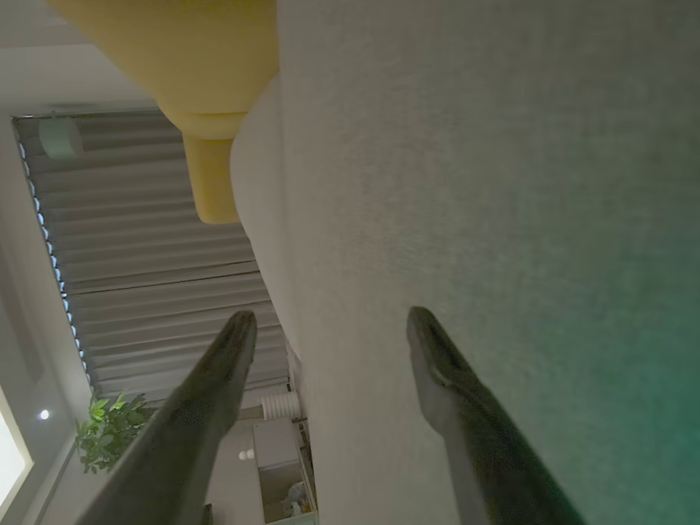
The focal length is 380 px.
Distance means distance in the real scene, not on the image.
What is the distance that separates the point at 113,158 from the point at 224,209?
1.312 meters

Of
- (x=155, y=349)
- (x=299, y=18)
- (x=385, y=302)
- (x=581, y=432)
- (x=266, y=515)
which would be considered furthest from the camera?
(x=155, y=349)

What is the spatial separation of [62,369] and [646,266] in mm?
4573

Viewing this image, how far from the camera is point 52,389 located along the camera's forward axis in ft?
11.025

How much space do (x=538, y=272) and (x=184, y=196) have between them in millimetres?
3798

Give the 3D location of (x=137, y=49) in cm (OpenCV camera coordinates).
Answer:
(-35.5, -35.6, 62.2)

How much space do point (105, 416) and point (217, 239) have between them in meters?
1.855

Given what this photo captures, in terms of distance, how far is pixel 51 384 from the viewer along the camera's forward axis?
3.350m

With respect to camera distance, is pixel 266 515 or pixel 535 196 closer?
pixel 535 196

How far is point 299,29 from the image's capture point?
0.850 feet

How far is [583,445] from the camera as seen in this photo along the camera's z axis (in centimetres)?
8.5

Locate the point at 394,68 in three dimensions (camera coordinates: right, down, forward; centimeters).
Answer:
(1.6, -7.0, 14.2)

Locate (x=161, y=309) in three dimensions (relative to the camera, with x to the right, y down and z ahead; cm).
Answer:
(-189.2, 47.3, 363.1)

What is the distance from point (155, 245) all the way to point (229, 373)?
3882 mm

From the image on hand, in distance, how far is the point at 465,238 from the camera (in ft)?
0.380

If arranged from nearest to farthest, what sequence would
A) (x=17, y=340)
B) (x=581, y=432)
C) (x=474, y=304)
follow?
1. (x=581, y=432)
2. (x=474, y=304)
3. (x=17, y=340)

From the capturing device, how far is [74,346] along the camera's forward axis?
11.255ft

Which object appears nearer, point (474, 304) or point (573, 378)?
point (573, 378)

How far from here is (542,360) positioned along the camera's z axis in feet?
0.309

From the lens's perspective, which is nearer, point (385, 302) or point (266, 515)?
point (385, 302)

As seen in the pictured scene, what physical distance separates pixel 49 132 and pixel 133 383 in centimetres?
247.5

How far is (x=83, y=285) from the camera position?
11.072 ft

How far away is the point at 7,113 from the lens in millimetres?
2806
